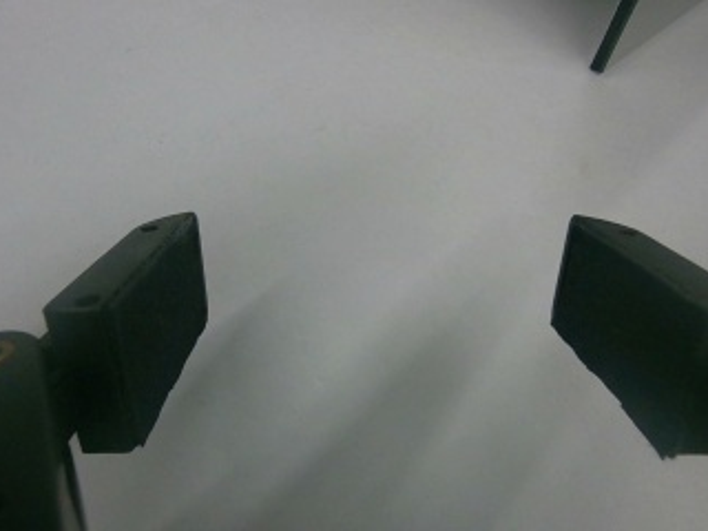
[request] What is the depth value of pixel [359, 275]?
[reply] Around 12.9 cm.
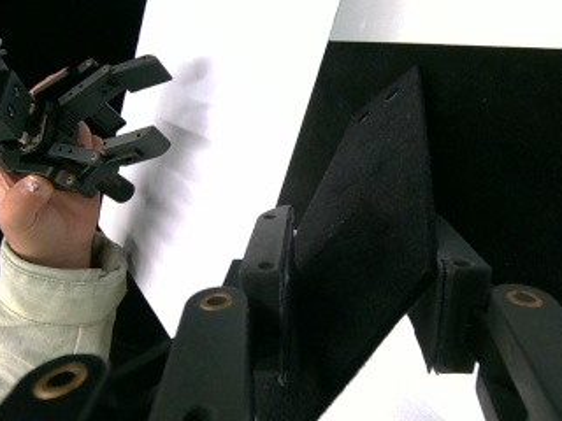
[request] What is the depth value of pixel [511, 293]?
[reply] Around 6.8 cm.
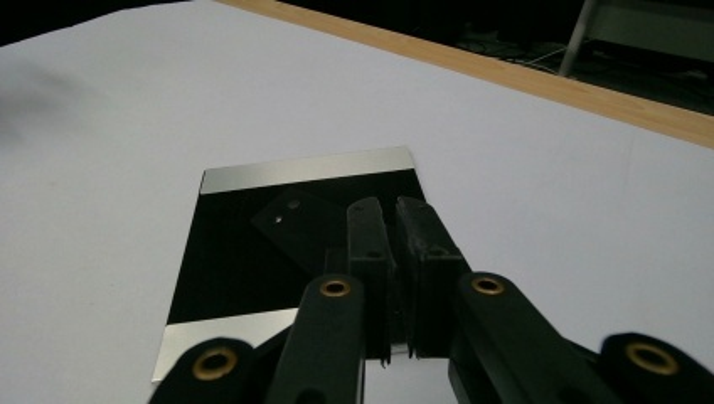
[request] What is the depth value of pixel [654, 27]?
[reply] Around 129.5 cm.
